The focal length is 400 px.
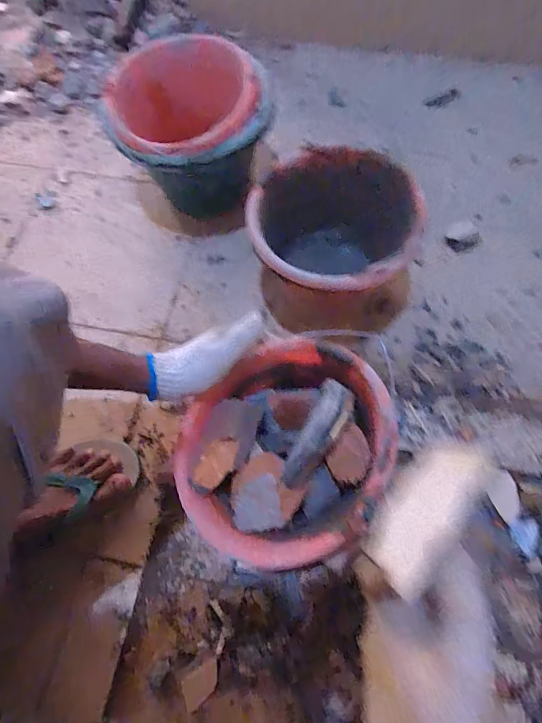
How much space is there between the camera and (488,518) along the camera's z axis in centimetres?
54.0

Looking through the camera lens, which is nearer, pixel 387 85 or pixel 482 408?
pixel 482 408

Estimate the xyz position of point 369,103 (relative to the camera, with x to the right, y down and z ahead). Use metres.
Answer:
(0.210, -0.551, 0.860)

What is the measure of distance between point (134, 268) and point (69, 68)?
546 mm

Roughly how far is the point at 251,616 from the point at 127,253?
24.72 inches

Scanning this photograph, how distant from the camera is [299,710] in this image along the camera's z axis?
47.4cm

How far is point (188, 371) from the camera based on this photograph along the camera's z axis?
17.30 inches

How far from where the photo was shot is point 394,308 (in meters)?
0.67

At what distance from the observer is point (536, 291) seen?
0.68 meters

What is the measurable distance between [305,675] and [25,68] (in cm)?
126.0

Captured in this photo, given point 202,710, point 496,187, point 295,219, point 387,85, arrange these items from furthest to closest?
point 387,85, point 496,187, point 295,219, point 202,710

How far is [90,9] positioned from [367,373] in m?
1.11

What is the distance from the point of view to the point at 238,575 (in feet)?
1.76

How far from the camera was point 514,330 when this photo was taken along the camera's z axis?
655 millimetres

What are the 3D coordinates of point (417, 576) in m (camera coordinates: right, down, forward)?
(0.097, 0.143, 0.264)

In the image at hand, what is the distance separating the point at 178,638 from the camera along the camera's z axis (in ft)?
1.68

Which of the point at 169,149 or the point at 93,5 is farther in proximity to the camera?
the point at 93,5

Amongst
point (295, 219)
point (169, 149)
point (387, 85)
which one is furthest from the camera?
point (387, 85)

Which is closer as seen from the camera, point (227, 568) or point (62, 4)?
point (227, 568)

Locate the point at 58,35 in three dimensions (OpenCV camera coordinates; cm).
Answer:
(-48.7, -74.5, 92.0)

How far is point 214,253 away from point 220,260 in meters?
0.02

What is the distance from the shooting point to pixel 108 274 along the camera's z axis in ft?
2.40

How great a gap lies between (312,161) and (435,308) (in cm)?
31.0
